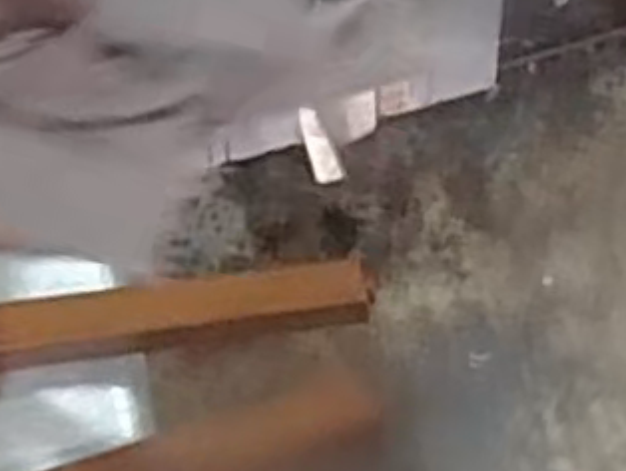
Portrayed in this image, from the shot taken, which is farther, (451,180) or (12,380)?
(451,180)

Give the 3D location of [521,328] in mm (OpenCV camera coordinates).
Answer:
(269, 120, 1589)

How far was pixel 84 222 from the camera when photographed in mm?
426

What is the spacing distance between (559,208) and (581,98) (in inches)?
7.55

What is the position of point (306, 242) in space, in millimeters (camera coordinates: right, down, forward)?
(-9, 9, 1666)

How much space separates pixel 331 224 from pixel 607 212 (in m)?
0.377

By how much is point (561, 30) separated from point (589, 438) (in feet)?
2.128

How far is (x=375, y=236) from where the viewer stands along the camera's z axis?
1.667 meters

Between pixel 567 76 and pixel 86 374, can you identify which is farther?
pixel 567 76

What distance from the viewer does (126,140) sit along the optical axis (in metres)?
0.425

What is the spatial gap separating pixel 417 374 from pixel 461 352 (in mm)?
63

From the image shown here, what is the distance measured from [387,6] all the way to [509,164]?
50.4cm

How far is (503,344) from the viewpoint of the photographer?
1567 mm

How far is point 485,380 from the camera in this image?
1.544 meters

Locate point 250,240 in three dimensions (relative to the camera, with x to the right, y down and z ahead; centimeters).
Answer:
(-8.3, 0.6, 164.7)

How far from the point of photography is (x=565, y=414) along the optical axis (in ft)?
4.978

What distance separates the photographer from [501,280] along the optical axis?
5.341ft

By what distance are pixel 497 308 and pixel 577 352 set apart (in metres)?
0.117

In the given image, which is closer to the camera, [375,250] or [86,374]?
[86,374]

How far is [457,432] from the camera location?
1534mm

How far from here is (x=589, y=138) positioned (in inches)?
67.79
